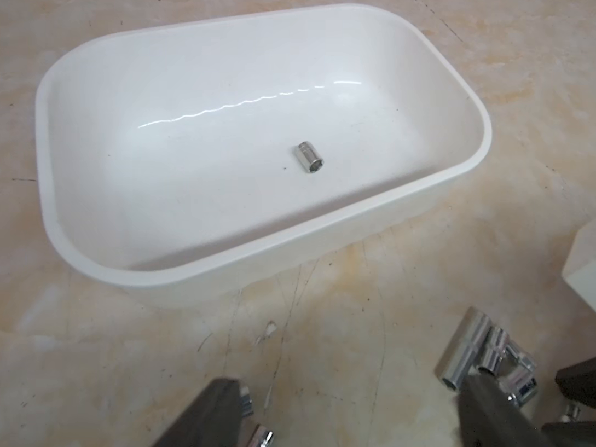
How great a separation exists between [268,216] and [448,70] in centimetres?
15.7

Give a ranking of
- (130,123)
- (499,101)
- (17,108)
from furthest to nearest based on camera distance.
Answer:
(499,101) > (17,108) > (130,123)

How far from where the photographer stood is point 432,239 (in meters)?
0.250

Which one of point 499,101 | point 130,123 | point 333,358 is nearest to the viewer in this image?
point 333,358

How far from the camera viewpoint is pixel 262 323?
220mm

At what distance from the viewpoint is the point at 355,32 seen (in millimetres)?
282

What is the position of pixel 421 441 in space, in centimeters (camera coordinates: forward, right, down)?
(19.3, 6.5, 10.4)

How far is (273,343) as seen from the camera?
8.46 inches

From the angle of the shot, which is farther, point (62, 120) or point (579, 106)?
point (579, 106)

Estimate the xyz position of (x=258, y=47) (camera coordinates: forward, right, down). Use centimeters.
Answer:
(26.9, -2.8, -12.3)

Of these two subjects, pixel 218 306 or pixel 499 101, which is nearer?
pixel 218 306

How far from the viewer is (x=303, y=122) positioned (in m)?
0.293

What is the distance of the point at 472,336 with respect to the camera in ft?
0.714

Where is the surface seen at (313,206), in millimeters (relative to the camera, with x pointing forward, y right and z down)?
(256, 13, -12)

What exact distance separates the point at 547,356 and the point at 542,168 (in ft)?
0.498

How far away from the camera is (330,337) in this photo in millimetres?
217

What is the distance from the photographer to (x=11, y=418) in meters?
0.197

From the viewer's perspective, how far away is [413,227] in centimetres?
25.4

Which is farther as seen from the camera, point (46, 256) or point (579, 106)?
point (579, 106)

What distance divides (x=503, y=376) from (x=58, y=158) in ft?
0.849

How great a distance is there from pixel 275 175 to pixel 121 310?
11.9 cm

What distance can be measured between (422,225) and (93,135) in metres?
0.222

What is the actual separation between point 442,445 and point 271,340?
10.2cm
